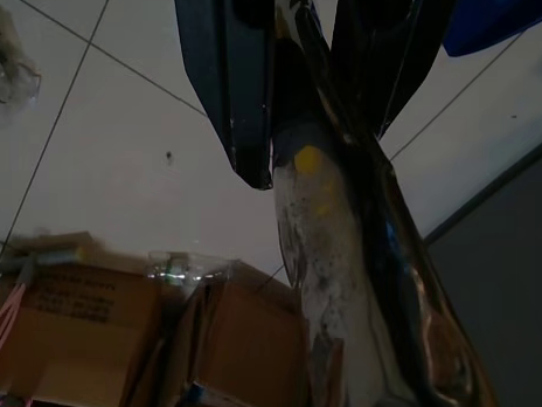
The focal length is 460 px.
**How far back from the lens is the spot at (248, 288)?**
1111 mm

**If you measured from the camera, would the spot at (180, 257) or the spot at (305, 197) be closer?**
the spot at (305, 197)

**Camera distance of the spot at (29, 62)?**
806 mm

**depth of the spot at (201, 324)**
992 mm

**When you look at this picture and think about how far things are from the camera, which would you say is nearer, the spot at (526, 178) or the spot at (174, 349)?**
the spot at (526, 178)

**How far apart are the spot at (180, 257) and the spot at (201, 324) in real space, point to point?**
166 mm

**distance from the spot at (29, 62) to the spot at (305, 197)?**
889 mm

